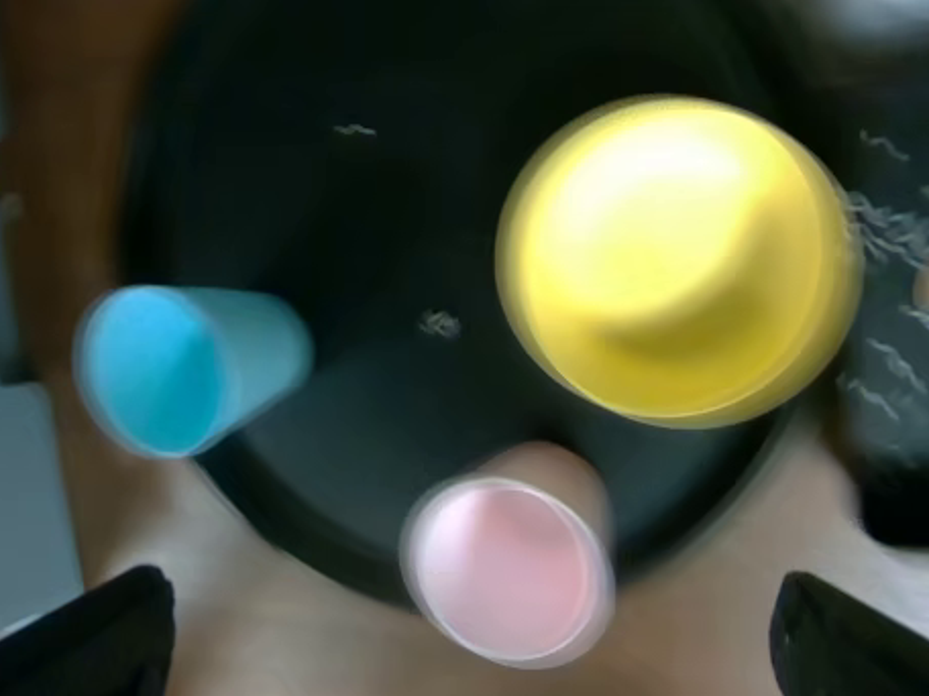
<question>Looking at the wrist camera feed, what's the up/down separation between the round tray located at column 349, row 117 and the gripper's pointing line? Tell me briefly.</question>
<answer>0.045 meters up in the tool frame.</answer>
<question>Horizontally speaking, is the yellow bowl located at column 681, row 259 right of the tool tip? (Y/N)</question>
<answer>Y</answer>
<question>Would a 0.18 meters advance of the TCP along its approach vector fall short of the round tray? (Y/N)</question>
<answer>Y</answer>
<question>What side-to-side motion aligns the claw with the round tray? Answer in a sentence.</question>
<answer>That's 0.062 meters to the left.</answer>
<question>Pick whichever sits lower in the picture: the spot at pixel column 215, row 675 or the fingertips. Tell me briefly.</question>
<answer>In the picture, the spot at pixel column 215, row 675 appears lower than the fingertips.</answer>
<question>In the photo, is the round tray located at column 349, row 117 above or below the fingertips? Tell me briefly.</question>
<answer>In the photo, the round tray located at column 349, row 117 is above the fingertips.</answer>
